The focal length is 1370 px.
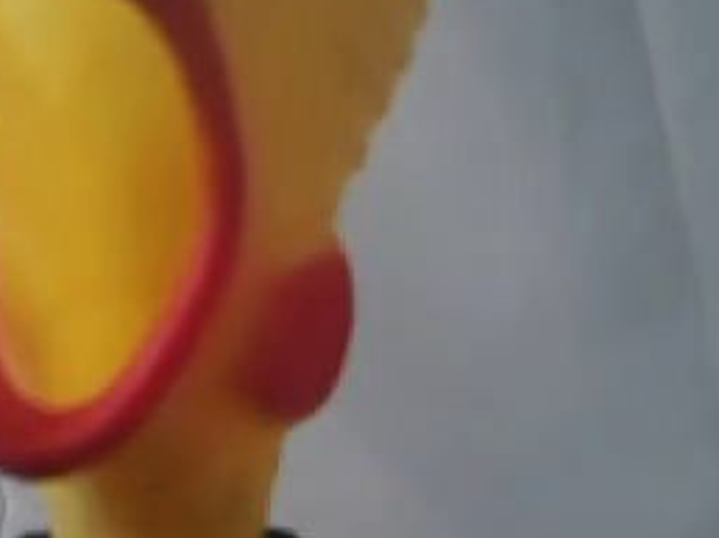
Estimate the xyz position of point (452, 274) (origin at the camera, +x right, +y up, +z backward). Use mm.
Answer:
(34, -2, -521)

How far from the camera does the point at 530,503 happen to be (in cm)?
52.8

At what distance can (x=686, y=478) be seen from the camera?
0.519 m

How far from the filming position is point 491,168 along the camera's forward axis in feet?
1.684

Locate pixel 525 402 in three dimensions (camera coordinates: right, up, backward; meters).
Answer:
(0.060, -0.049, -0.523)

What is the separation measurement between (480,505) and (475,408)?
37 millimetres

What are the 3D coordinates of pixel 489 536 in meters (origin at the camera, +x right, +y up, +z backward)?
(0.048, -0.101, -0.532)

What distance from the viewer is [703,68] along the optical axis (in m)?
0.499

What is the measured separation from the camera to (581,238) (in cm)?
51.3

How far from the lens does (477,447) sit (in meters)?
0.528

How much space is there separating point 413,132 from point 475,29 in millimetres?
43

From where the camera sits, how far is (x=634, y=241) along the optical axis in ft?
1.673

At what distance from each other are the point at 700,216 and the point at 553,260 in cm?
5.2

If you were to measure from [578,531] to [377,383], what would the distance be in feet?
0.296

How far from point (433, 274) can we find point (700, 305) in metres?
0.093

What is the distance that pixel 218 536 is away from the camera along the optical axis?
9.5 cm

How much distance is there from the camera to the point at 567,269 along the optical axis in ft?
1.688
